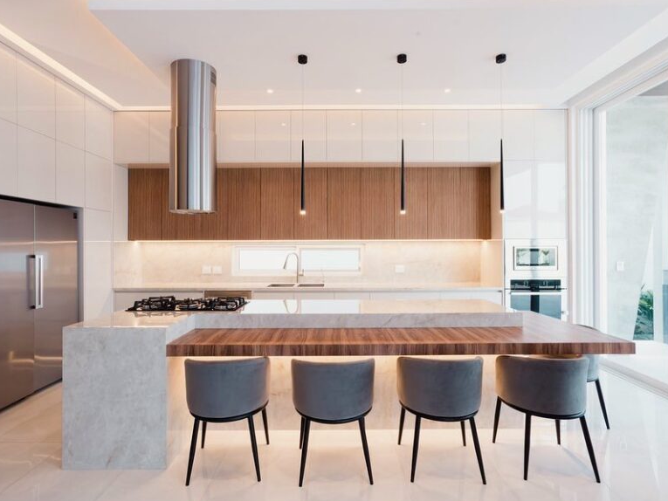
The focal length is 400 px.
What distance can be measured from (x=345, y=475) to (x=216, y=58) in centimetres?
315

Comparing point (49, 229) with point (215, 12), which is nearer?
point (215, 12)

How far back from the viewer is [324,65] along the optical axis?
3294 mm

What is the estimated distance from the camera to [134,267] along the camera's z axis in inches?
198

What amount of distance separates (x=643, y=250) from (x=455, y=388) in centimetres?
314

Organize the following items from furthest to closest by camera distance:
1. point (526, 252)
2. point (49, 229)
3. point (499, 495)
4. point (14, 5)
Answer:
point (526, 252)
point (49, 229)
point (14, 5)
point (499, 495)

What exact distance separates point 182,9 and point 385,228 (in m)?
3.30

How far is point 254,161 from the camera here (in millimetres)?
4767

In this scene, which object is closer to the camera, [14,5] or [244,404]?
[244,404]

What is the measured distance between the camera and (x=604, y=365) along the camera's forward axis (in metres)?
4.60

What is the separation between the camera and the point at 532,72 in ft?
11.6

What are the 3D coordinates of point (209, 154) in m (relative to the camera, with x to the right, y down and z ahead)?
(-1.09, -0.83, 3.38)

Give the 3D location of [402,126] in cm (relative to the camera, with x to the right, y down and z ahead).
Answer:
(82, -150, 484)

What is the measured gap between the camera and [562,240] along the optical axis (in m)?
4.77

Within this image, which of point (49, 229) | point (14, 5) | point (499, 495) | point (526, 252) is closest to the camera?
point (499, 495)

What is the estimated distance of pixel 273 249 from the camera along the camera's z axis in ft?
17.4

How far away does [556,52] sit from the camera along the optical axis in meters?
3.21

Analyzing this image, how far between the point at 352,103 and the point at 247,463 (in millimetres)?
3813

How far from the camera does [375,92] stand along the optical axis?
4204 millimetres

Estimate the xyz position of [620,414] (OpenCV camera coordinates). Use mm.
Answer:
(2283, 1312, 3306)

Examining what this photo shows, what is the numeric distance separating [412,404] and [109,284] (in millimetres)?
3909

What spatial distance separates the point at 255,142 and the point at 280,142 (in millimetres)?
307

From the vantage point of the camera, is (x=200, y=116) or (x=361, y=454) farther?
(x=200, y=116)
